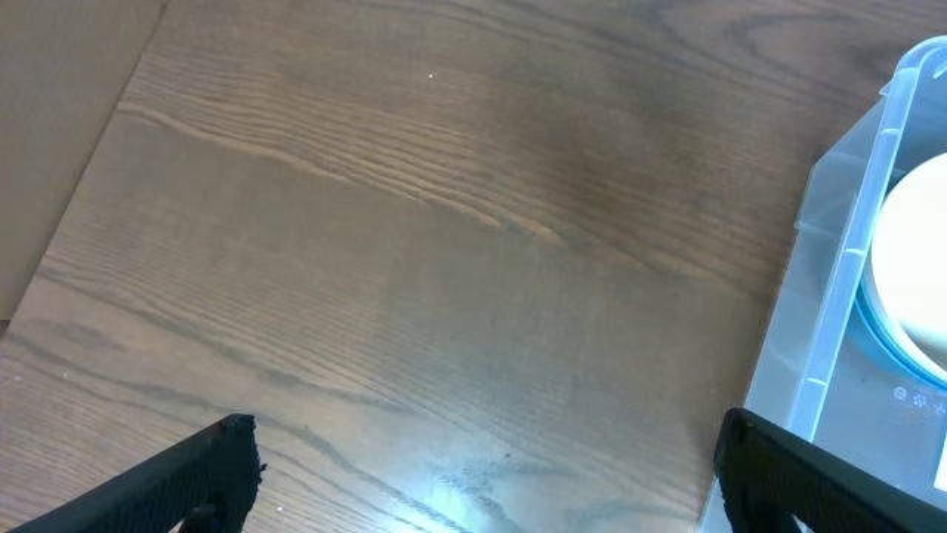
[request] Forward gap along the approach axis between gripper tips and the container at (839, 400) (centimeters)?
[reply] ~22.5 cm
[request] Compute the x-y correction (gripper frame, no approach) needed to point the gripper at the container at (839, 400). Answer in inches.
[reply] 11.5 in to the right / 7.5 in down
